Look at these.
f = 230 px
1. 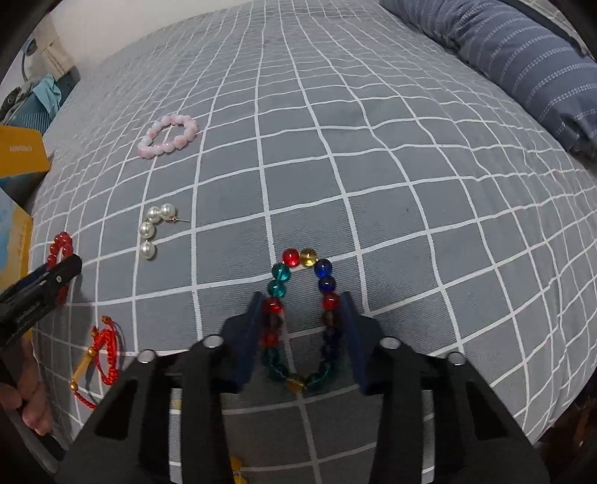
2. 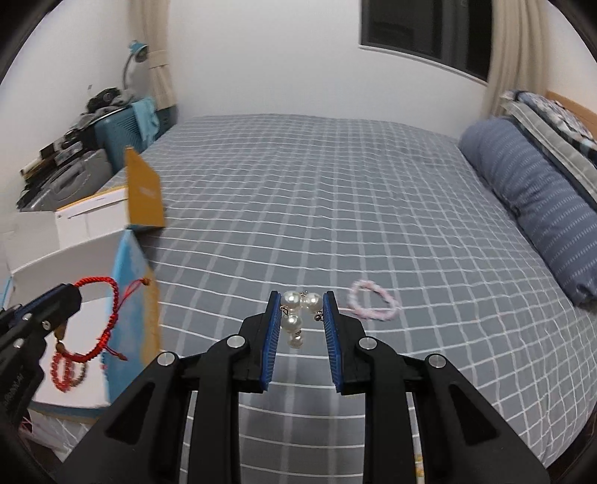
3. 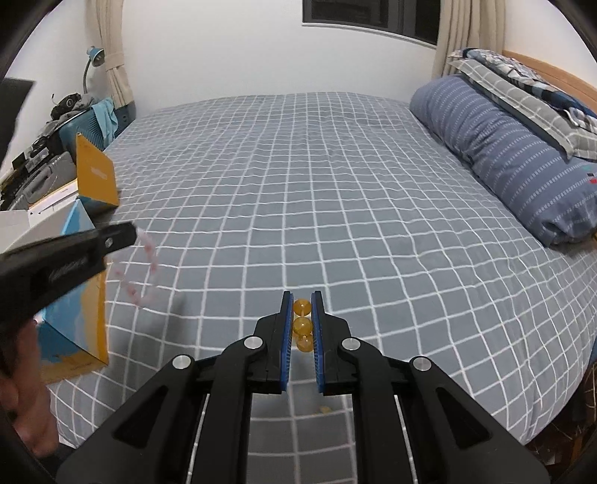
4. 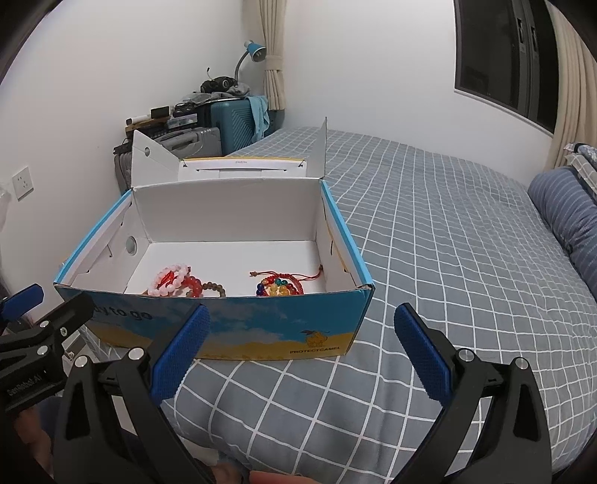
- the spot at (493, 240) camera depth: 18 inches
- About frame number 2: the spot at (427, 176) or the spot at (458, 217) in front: The spot at (458, 217)
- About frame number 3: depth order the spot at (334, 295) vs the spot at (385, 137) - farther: The spot at (385, 137)
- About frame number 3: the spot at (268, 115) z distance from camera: 32 inches
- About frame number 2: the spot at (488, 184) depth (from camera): 27 inches
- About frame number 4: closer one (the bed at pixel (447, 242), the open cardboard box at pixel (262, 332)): The open cardboard box
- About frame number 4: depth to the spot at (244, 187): 14 inches
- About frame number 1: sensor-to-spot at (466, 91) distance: 8 inches
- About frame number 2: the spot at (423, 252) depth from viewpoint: 16 inches
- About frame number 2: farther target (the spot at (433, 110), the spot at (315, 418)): The spot at (433, 110)
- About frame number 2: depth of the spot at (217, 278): 13 inches
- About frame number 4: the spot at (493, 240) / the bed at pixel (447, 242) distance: 8 inches
